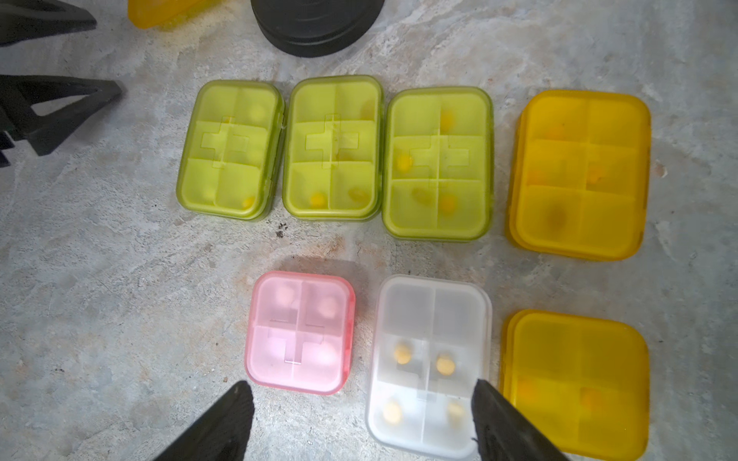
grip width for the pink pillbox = 7 centimetres
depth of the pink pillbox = 17 centimetres
